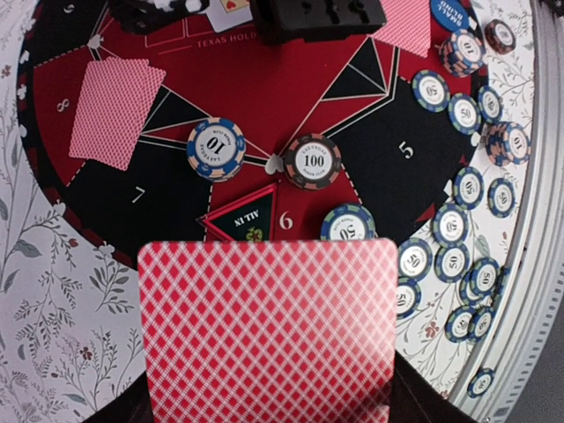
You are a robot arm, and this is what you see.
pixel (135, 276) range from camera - 0.222 m.
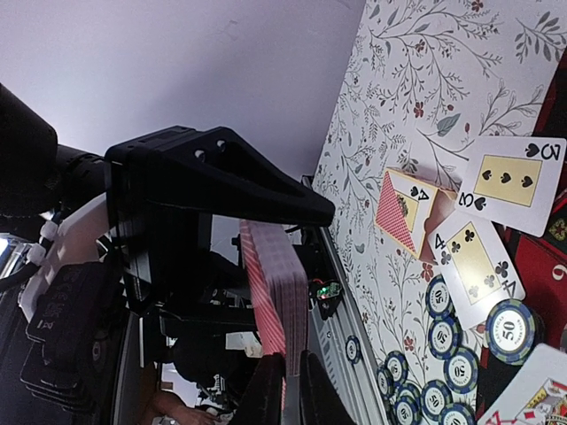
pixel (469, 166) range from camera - 0.207 m.
